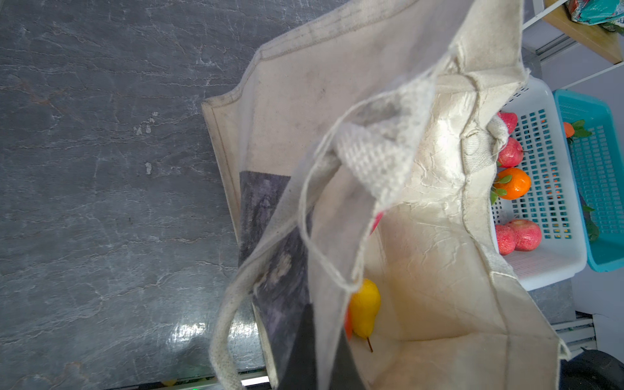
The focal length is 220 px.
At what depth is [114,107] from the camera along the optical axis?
10.74 inches

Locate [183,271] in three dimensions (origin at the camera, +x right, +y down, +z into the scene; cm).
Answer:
(-16.7, 9.4, 27.5)

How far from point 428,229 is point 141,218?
369mm

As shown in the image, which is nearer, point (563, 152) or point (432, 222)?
point (432, 222)

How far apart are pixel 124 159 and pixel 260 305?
0.27m

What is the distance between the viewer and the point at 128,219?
0.862 feet

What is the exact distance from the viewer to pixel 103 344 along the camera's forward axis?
0.788 ft

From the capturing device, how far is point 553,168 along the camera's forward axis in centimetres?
44.6

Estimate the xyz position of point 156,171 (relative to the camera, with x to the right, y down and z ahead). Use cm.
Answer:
(-20.4, -2.5, 27.9)

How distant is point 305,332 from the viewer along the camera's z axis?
0.07 metres

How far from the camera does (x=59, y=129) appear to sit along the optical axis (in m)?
0.25

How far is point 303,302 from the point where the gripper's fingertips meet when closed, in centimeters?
0.8

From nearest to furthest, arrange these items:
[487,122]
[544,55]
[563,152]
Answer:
[487,122] < [563,152] < [544,55]

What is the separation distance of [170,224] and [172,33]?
0.25 metres

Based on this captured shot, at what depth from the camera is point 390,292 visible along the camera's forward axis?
1.045 feet

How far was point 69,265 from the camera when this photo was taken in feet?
0.79

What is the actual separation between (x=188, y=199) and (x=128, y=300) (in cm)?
12.5

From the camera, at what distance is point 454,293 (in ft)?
0.84

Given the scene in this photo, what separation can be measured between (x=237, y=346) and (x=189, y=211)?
0.573 feet

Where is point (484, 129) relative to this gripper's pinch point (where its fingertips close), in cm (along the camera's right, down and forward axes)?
(17.3, -11.0, 12.9)

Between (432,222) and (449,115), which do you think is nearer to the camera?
(449,115)

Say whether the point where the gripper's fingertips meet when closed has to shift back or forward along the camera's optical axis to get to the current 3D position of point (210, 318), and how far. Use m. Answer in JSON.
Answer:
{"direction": "forward", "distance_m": 0.184}

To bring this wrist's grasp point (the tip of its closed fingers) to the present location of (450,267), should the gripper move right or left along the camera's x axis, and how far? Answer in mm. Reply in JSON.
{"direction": "right", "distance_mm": 166}

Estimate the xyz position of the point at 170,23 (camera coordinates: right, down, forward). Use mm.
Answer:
(-206, -224, 310)

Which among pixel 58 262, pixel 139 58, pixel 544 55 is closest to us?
pixel 58 262

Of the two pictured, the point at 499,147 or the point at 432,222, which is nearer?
the point at 499,147

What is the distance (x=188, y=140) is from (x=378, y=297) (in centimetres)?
32.6
